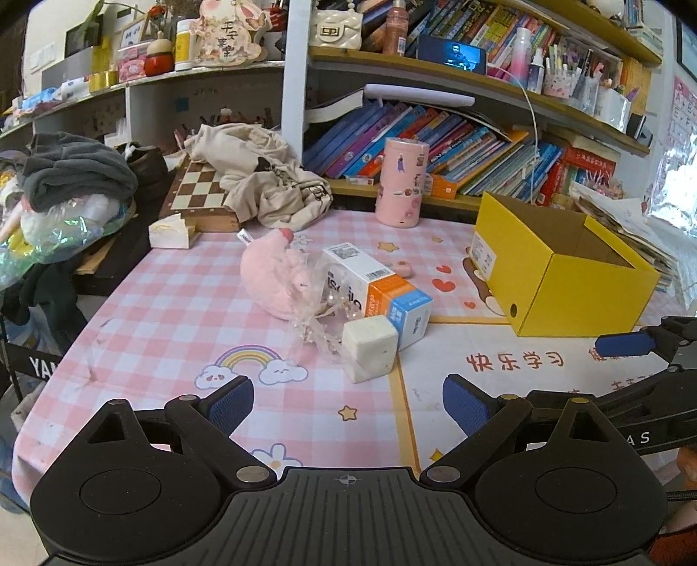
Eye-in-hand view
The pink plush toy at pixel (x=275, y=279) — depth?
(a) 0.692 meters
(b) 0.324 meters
(b)
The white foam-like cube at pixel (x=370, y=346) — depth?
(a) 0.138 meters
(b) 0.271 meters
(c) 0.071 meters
(b)
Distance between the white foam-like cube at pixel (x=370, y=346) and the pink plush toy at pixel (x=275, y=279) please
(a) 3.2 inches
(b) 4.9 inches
(b)
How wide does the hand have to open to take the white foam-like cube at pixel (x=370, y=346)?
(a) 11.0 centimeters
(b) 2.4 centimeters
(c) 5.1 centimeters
(c)
